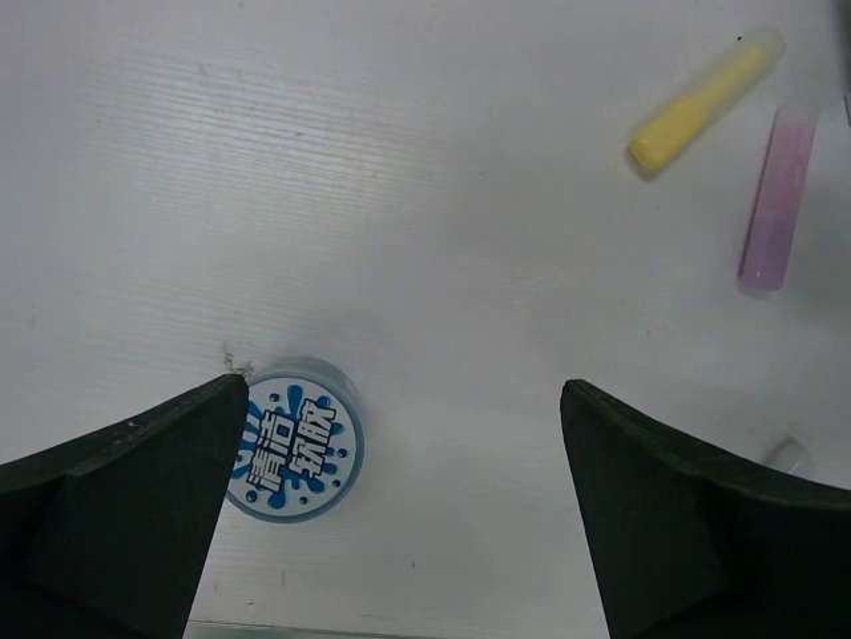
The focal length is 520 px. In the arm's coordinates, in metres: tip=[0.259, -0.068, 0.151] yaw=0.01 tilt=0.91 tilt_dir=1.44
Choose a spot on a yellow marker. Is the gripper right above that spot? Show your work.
Yellow marker: at (746, 63)
Going straight down, the gripper lands at: (366, 361)
Offset right in the image ~ 0.219 m
Offset up in the image ~ 0.175 m
Image right, in the arm's axes = (cos(yaw), sin(yaw)) = (cos(0.01), sin(0.01)) = (1.000, 0.010)
Image up, in the arm's axes = (-sin(yaw), cos(yaw)) = (-0.010, 1.000)
Move = offset right * image right + offset up * image up = 0.219 * (1.000, 0.010) + 0.175 * (-0.010, 1.000) = (0.217, 0.177) m
New position = tip + move = (0.259, -0.068) + (0.217, 0.177) = (0.476, 0.109) m
Distance to move = sqrt(0.217**2 + 0.177**2) = 0.280 m
Lined up (within 0.02 m)? 0.280 >= 0.02, so no
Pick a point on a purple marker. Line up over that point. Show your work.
Purple marker: at (793, 133)
Going straight down, the gripper lands at: (366, 361)
Offset right in the image ~ 0.258 m
Offset up in the image ~ 0.139 m
Image right, in the arm's axes = (cos(yaw), sin(yaw)) = (cos(0.01), sin(0.01)) = (1.000, 0.010)
Image up, in the arm's axes = (-sin(yaw), cos(yaw)) = (-0.010, 1.000)
Move = offset right * image right + offset up * image up = 0.258 * (1.000, 0.010) + 0.139 * (-0.010, 1.000) = (0.257, 0.142) m
New position = tip + move = (0.259, -0.068) + (0.257, 0.142) = (0.516, 0.074) m
Distance to move = sqrt(0.257**2 + 0.142**2) = 0.294 m
Already lined up (within 0.02 m)? 0.294 >= 0.02, so no
